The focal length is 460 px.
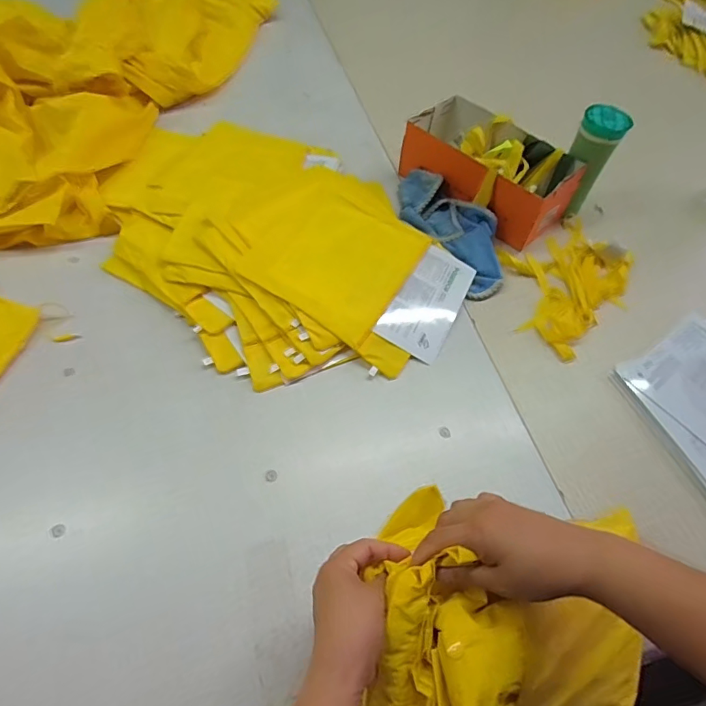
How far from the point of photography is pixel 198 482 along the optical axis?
1.928 feet

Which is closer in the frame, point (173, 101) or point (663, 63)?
point (173, 101)

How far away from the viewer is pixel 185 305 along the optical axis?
0.70 metres

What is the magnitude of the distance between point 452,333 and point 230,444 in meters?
0.37

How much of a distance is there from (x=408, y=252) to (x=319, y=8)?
1.99 metres

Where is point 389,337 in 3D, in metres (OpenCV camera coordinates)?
(0.055, -0.024, 0.695)

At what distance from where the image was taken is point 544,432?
645 mm

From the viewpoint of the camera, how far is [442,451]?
61.8 centimetres

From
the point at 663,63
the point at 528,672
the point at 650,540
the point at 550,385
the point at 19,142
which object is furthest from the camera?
the point at 663,63

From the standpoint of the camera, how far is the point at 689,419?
0.66 metres

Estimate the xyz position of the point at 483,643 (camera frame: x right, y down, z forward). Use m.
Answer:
(0.099, 0.222, 0.351)

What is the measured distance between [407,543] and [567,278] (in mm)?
576

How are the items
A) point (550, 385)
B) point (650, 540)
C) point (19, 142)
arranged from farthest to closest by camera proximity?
point (19, 142) → point (550, 385) → point (650, 540)

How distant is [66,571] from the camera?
524 mm

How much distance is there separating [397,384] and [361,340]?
83 mm

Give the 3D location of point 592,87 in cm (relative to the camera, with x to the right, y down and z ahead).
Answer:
(87.4, -97.2, 168.1)

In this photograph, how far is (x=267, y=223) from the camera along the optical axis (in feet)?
2.51

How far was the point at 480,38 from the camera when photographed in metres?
1.93

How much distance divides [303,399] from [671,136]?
1561 mm

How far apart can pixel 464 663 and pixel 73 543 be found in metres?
0.45

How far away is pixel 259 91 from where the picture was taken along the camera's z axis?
43.33 inches

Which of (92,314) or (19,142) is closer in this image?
(92,314)

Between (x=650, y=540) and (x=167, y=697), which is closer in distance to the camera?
(x=167, y=697)
